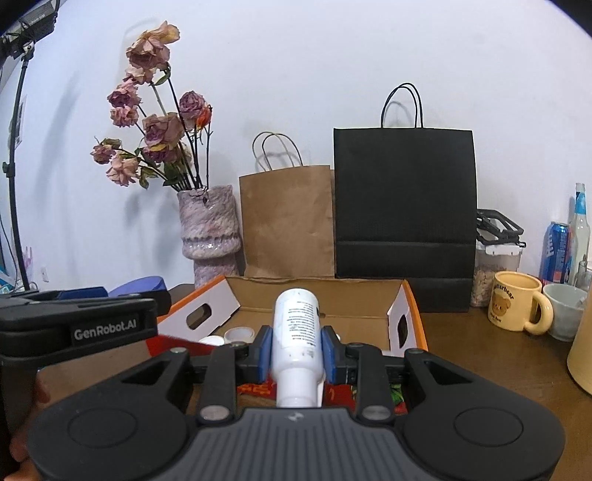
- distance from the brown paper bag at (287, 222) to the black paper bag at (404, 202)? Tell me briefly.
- Roughly 23.0 centimeters in a straight line.
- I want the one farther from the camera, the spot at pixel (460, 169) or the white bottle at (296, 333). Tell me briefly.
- Looks like the spot at pixel (460, 169).
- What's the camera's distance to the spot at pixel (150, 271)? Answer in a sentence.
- I'd estimate 77.5 centimeters.
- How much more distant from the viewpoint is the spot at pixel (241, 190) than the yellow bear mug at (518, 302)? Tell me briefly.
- Close to 25.6 centimeters.
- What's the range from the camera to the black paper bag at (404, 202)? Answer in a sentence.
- Its depth is about 43.0 centimeters.
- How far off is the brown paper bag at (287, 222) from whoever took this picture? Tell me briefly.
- 54.0 centimeters, roughly.
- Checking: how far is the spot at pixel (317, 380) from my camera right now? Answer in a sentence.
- It's about 10.9 centimeters away.
